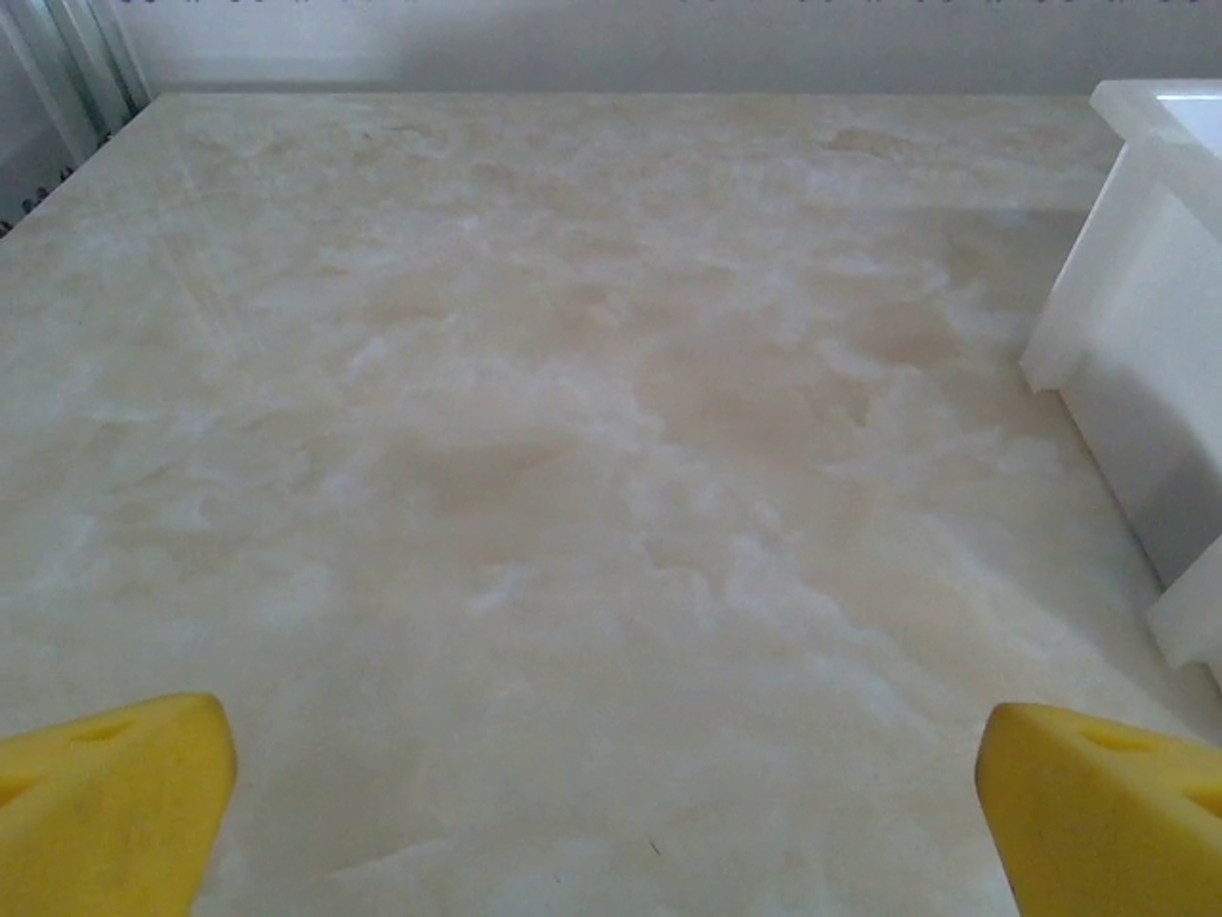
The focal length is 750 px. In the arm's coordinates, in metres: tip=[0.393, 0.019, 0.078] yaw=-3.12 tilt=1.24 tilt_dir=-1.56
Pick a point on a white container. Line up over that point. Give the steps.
White container: at (1127, 342)
Where the gripper would land: (598, 893)
Gap right in the picture ≈ 0.136 m
Gap up in the picture ≈ 0.118 m
Picture right, in the arm's axes = (cos(yaw), sin(yaw)) = (cos(-3.12), sin(-3.12)) = (-1.000, -0.022)
Picture up, in the arm's axes = (-sin(yaw), cos(yaw)) = (0.022, -1.000)
Move = gap right × picture right + gap up × picture up = 0.136 × (-1.000, -0.022) + 0.118 × (0.022, -1.000) = (-0.133, -0.121) m
Target = tip + move = (0.393, 0.019) + (-0.133, -0.121) = (0.260, -0.102) m
Distance to move = √((-0.133)² + (-0.121)²) = 0.180 m
Lined up before the move (within 0.02 m)? 0.180 ≥ 0.02, so no
